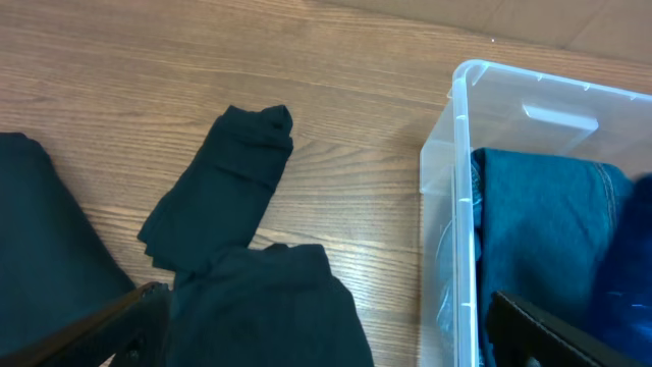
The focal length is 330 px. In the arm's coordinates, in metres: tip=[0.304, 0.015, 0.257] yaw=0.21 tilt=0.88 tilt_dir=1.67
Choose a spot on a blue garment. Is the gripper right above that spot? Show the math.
Blue garment: pixel (618, 315)
Spot straight below the gripper: (291, 321)
Gap right in the image ≈ 0.258 m
Gap up in the image ≈ 0.004 m
Image right, in the arm's axes = (cos(yaw), sin(yaw)) = (cos(0.21), sin(0.21)) = (0.978, 0.208)
Image up, in the arm's axes = (-sin(yaw), cos(yaw)) = (-0.208, 0.978)
Move = gap right · image right + gap up · image up = 0.258 · (0.978, 0.208) + 0.004 · (-0.208, 0.978) = (0.251, 0.058) m
Goal = tip + move = (0.304, 0.015) + (0.251, 0.058) = (0.555, 0.073) m
Distance to move = √(0.251² + 0.058²) = 0.258 m
Lined up (within 0.02 m)? 0.258 ≥ 0.02, so no
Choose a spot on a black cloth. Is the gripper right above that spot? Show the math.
Black cloth: pixel (64, 279)
Spot straight below the gripper: (291, 321)
Gap right in the image ≈ -0.196 m
Gap up in the image ≈ 0.029 m
Image right, in the arm's axes = (cos(yaw), sin(yaw)) = (cos(0.21), sin(0.21)) = (0.978, 0.208)
Image up, in the arm's axes = (-sin(yaw), cos(yaw)) = (-0.208, 0.978)
Move = gap right · image right + gap up · image up = -0.196 · (0.978, 0.208) + 0.029 · (-0.208, 0.978) = (-0.198, -0.012) m
Goal = tip + move = (0.304, 0.015) + (-0.198, -0.012) = (0.106, 0.003) m
Distance to move = √((-0.198)² + (-0.012)²) = 0.198 m
Lined up (within 0.02 m)? 0.198 ≥ 0.02, so no
